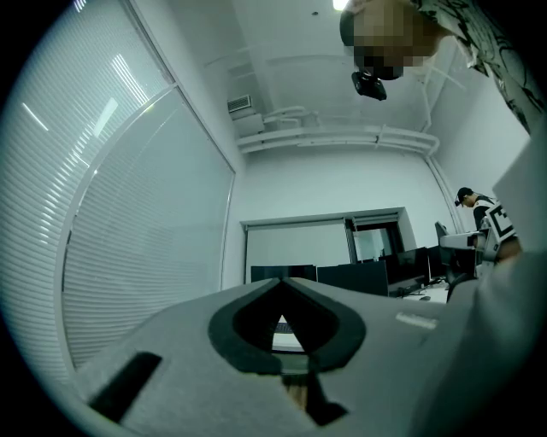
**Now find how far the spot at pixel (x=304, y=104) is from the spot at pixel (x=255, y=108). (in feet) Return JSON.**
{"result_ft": 2.5}

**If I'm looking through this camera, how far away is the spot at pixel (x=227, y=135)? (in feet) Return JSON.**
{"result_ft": 4.6}

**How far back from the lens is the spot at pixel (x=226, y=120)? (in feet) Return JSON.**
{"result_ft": 4.4}

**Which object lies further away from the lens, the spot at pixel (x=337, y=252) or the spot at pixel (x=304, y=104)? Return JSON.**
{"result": "spot at pixel (x=304, y=104)"}

